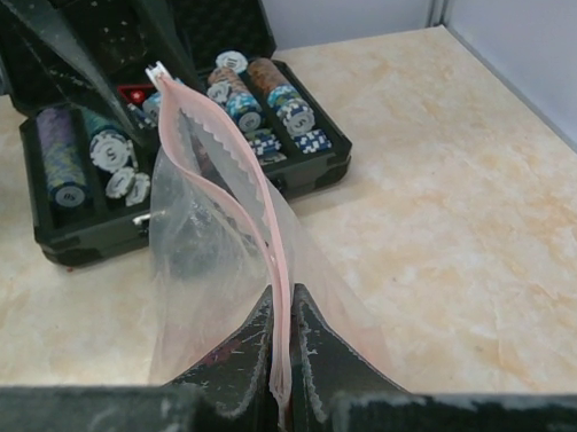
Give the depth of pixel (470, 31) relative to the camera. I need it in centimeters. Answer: 82.1 centimeters
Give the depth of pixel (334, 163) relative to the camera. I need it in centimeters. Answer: 54.4 centimeters
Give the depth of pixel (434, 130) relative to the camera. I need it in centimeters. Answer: 65.0 centimeters
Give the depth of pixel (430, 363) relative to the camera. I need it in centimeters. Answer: 42.9 centimeters
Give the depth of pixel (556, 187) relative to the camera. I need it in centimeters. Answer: 57.6 centimeters
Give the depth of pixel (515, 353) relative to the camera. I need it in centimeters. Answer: 43.3 centimeters
